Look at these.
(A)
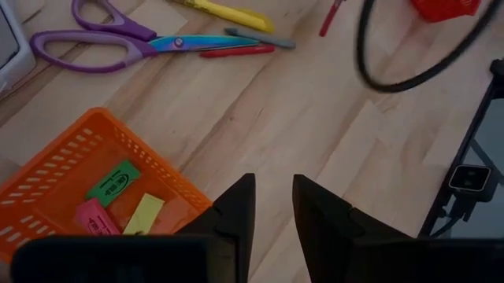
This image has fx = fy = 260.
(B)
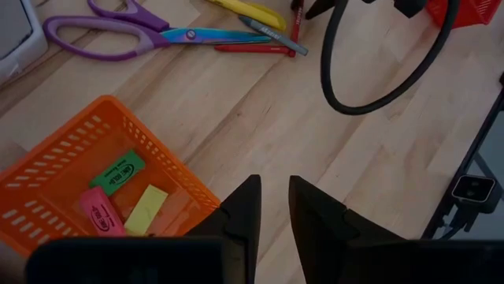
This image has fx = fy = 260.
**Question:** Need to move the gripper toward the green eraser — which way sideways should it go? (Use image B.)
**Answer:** Left

